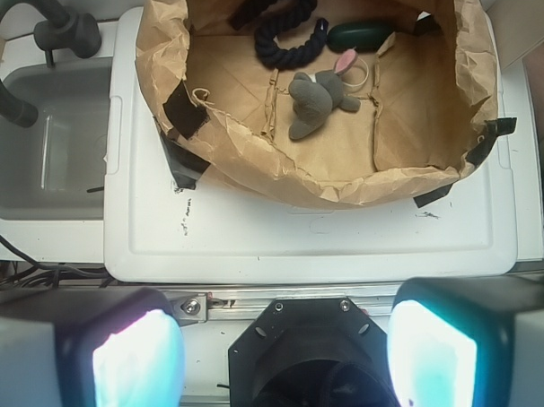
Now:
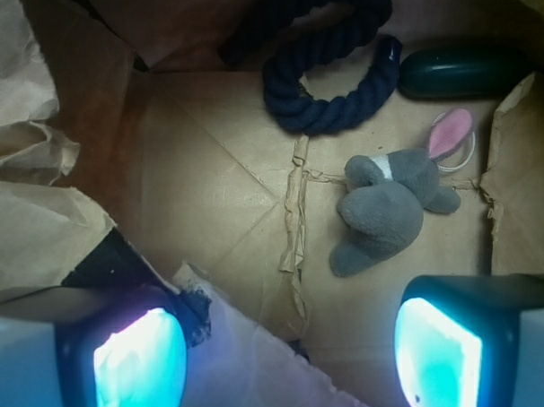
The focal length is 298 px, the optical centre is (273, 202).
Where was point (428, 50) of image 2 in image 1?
[342, 24]
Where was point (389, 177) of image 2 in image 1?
[314, 81]
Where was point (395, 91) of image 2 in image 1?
[325, 47]
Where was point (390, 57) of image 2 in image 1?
[321, 28]
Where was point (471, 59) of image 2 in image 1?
[364, 28]
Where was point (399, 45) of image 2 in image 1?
[326, 22]
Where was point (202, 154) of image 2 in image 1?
[221, 79]
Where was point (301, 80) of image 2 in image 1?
[274, 39]
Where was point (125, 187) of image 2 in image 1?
hidden
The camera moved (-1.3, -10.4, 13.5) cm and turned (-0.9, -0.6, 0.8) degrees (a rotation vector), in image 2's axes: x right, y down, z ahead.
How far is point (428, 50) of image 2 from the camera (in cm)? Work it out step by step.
In image 1: (342, 24)
Lens distortion: too large to triangulate
Depth ≈ 15.2 cm
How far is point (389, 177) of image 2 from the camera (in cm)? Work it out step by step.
In image 1: (314, 81)
Lens distortion: small
Without the rotation = (314, 81) rotated by (0.9, 0.6, -0.8) degrees = (316, 75)
Disparity in y = 75 - 177 = -102 px
Pixels from centre = 75 - 202 = -127 px
Depth = (focal length × move down - pixels from centre × move ahead) / disparity = (298 × (-10.4) - (-127) × 13.5) / (-102) = (-3099.2 - (-1714.5)) / (-102) = -1384.7 / (-102) = 13.6 cm
